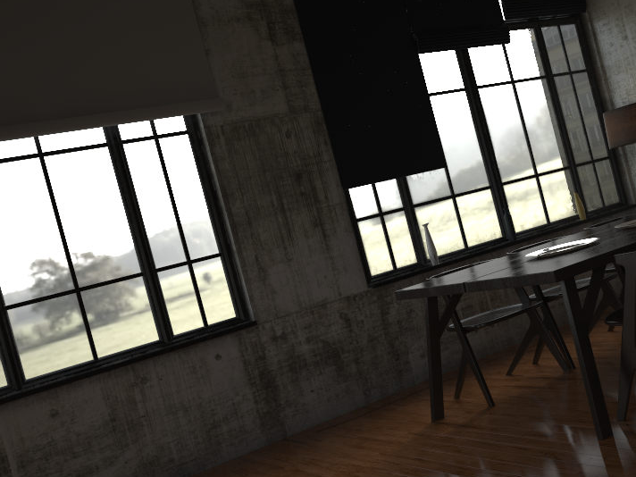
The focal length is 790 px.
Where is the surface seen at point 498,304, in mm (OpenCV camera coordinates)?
(1804, 655, 7790)

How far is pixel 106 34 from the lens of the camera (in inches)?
245

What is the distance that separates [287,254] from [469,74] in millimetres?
2887

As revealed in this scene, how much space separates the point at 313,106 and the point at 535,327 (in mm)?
2717

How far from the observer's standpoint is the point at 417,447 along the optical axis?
17.2ft

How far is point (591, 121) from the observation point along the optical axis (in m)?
8.92

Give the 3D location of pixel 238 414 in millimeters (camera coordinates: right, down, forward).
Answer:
(-629, 1404, 6368)

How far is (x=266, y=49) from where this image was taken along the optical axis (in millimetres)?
6913

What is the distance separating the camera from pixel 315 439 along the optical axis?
6.21m

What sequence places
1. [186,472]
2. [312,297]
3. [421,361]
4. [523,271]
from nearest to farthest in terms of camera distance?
1. [523,271]
2. [186,472]
3. [312,297]
4. [421,361]

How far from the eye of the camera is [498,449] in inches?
185

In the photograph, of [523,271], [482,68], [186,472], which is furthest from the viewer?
[482,68]

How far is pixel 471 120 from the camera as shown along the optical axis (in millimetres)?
8056

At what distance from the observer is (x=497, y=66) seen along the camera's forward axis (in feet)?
27.3

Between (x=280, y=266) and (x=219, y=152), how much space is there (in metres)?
1.08

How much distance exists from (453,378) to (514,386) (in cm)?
97

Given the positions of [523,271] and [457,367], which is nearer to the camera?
[523,271]

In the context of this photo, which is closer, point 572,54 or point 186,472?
point 186,472

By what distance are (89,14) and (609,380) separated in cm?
474

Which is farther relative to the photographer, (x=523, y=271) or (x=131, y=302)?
(x=131, y=302)

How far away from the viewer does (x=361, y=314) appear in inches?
276

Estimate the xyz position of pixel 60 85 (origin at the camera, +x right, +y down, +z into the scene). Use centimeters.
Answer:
(-190, -113, 601)

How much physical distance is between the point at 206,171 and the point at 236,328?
1311mm
